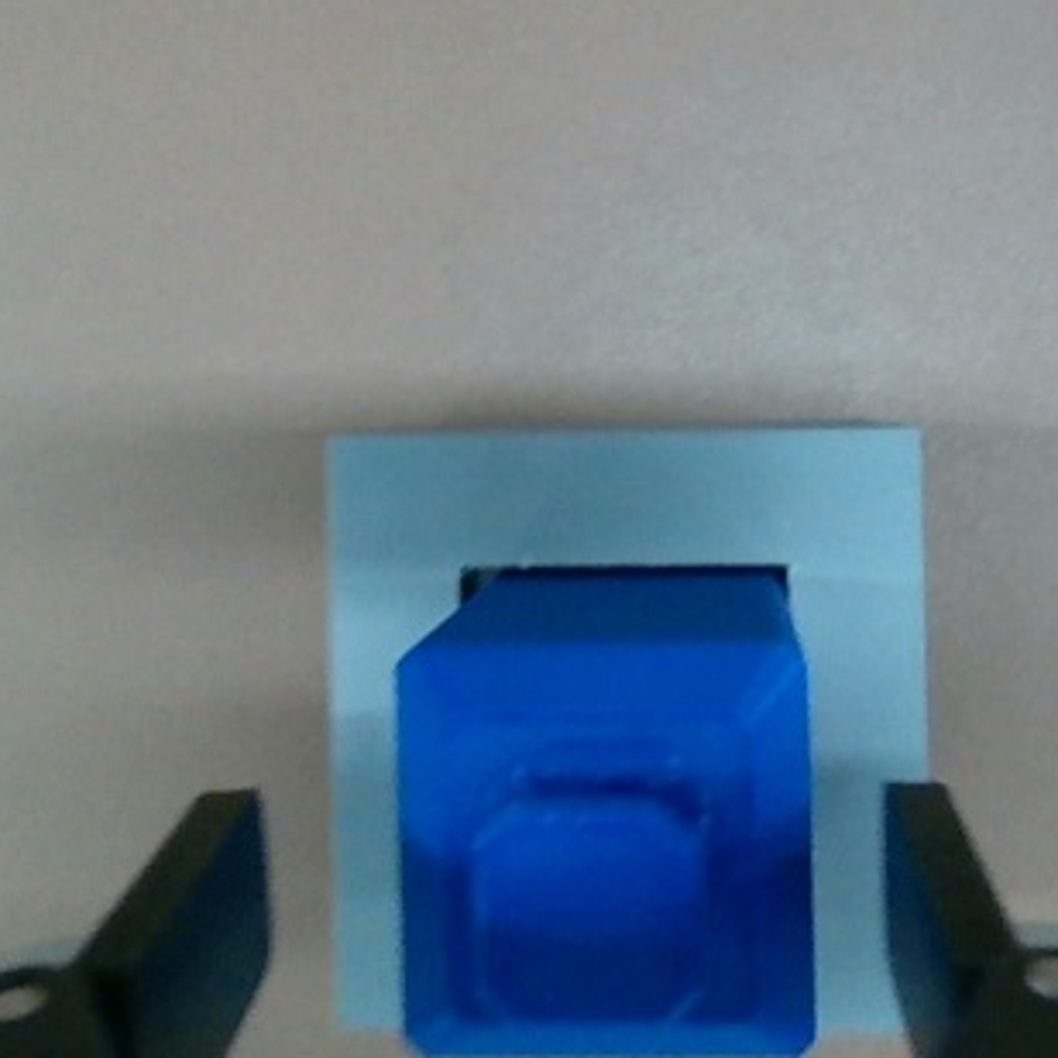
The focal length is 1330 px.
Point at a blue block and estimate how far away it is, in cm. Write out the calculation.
Pixel: (602, 723)
Endpoints: (400, 814), (808, 814)
Apparent span = 808 − 400 = 408 px
Real span ≈ 4.4 cm
Distance from the camera = focal length × real span / apparent span = 1330 × 4.4 / 408 = 14.3 cm
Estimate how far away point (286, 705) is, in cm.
27.8
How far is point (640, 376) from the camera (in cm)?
27.9
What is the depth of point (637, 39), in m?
0.281
